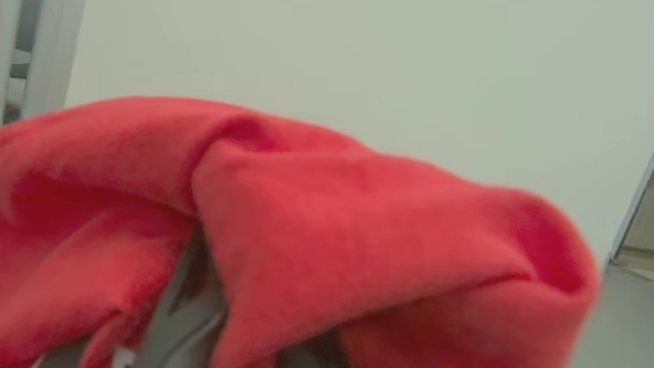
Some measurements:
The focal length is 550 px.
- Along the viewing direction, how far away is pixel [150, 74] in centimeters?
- ~48.2 centimetres
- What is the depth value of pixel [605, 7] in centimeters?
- ~77.9 centimetres
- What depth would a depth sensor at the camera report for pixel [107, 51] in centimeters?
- ~45.6 centimetres
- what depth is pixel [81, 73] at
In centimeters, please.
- ~45.0 centimetres
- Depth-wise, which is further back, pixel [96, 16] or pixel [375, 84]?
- Pixel [375, 84]
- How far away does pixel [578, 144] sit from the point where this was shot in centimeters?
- ~84.5 centimetres
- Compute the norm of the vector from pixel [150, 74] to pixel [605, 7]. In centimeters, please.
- ~61.5 centimetres
